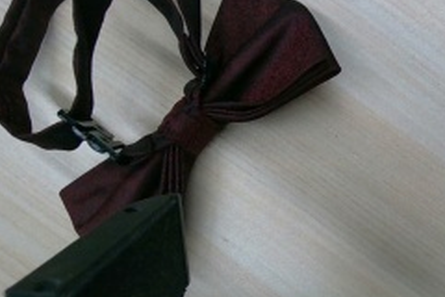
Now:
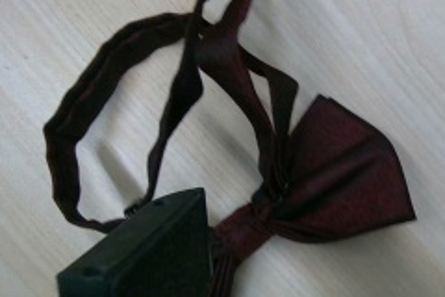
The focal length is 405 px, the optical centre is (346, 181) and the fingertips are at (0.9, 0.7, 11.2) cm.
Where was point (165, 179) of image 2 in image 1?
[112, 102]
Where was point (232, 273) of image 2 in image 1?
[186, 168]
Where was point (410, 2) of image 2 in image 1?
out of view
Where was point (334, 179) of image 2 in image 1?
[255, 53]
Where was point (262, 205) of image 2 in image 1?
[191, 90]
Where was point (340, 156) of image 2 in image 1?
[257, 32]
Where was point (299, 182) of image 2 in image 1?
[224, 66]
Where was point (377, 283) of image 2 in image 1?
[331, 154]
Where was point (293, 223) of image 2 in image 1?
[226, 102]
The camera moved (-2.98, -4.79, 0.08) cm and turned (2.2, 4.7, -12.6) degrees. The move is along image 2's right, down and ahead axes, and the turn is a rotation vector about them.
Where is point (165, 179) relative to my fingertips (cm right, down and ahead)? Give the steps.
Match in image 1: (112, 102)
Lens distortion: small
With the camera's turn undone = (112, 102) rotated by (-2.2, -4.7, 12.6) degrees = (91, 60)
Disparity in y = 60 - 179 = -119 px
Pixels from centre = 60 - 181 = -121 px
Depth = (focal length * move down - pixels from centre * move ahead) / disparity = (405 * (-4.79) - (-121) * 0.08) / (-119) = (-1939.95 - (-9.68)) / (-119) = -1930.27 / (-119) = 16.2 cm
Right of the camera = (x - centre x) * depth / focal length = (165 - 346) * 16.2 / 405 = -7.2 cm
Down from the camera = (y - centre y) * depth / focal length = (179 - 181) * 16.2 / 405 = -0.1 cm
From the fingertips = (right, down, depth) - fingertips = (-7.2, -0.1, 16.2) - (0.9, 0.7, 11.2) = (-8.1, -0.8, 5.0) cm
Between the fingers? no
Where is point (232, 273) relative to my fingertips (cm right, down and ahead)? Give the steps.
Match in image 1: (186, 168)
Lens distortion: small
With the camera's turn undone = (186, 168) rotated by (-2.2, -4.7, 12.6) degrees = (152, 144)
Disparity in y = 144 - 273 = -129 px
Pixels from centre = 144 - 181 = -37 px
Depth = (focal length * move down - pixels from centre * move ahead) / disparity = (405 * (-4.79) - (-37) * 0.08) / (-129) = (-1939.95 - (-2.96)) / (-129) = -1936.99 / (-129) = 15.0 cm
Right of the camera = (x - centre x) * depth / focal length = (232 - 346) * 15.0 / 405 = -4.2 cm
Down from the camera = (y - centre y) * depth / focal length = (273 - 181) * 15.0 / 405 = 3.4 cm
From the fingertips = (right, down, depth) - fingertips = (-4.2, 3.4, 15.0) - (0.9, 0.7, 11.2) = (-5.1, 2.7, 3.8) cm
Between the fingers? no
